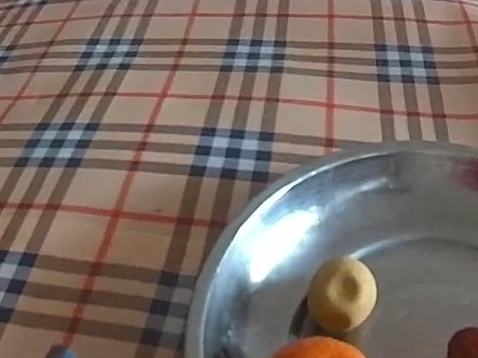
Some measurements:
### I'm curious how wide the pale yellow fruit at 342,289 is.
29 millimetres.

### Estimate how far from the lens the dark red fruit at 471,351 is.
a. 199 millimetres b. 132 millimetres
a.

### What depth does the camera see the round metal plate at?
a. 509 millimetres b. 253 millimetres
b.

